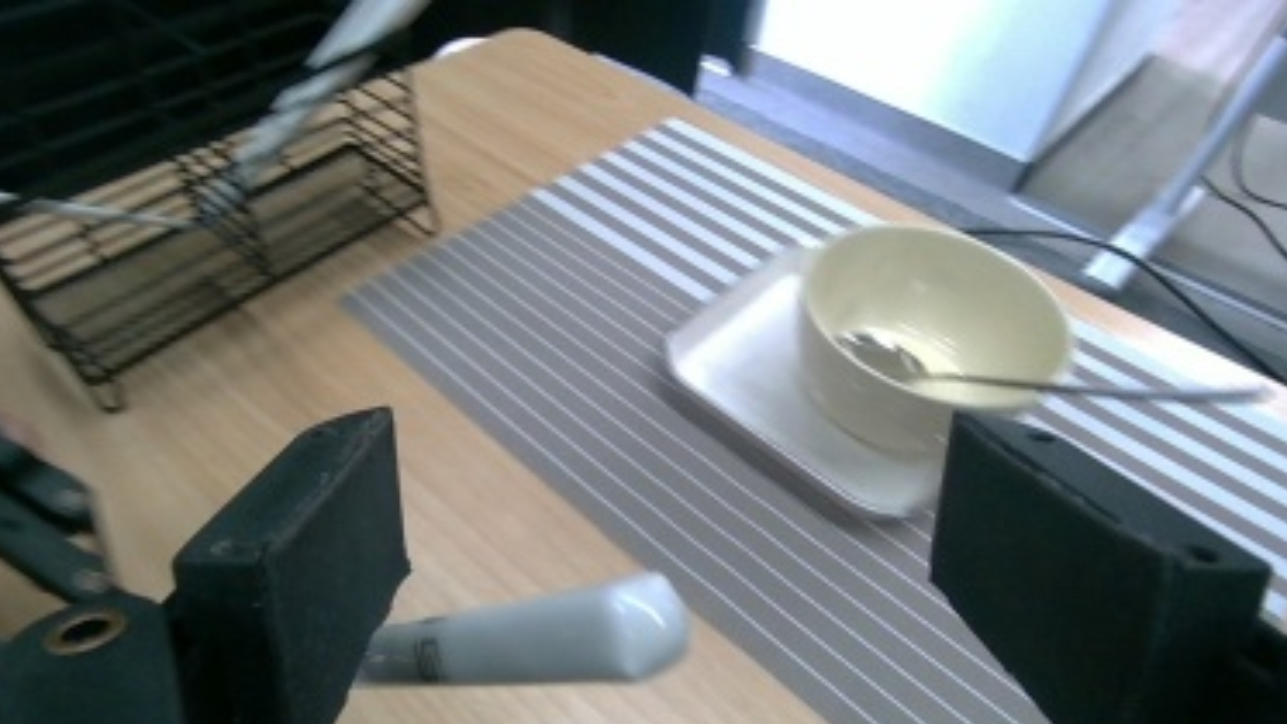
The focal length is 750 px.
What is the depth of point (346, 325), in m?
0.410
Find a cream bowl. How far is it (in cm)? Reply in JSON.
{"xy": [905, 284], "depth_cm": 38.6}
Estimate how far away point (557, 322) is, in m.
0.417
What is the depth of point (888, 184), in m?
1.661
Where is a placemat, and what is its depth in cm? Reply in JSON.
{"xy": [536, 305], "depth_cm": 42.5}
